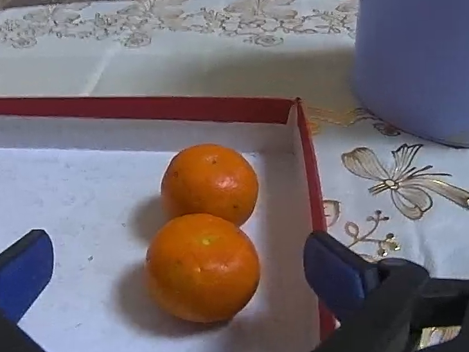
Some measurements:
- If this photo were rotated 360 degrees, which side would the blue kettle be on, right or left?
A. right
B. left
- A.
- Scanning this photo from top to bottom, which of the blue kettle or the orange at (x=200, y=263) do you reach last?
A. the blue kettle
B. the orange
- B.
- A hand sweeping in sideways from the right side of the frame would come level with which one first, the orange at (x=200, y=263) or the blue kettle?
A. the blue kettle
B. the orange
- A.
